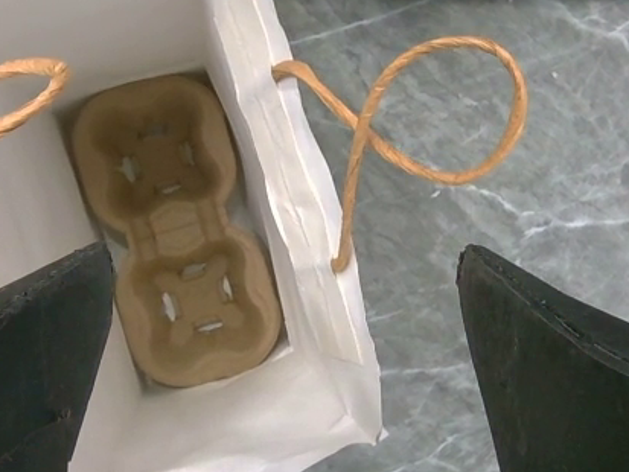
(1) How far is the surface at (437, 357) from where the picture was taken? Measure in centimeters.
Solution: 49.5
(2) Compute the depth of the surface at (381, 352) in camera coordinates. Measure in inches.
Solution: 19.2
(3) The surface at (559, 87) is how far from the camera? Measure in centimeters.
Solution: 51.5
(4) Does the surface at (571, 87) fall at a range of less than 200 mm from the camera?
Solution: no
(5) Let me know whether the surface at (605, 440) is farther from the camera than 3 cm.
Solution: yes
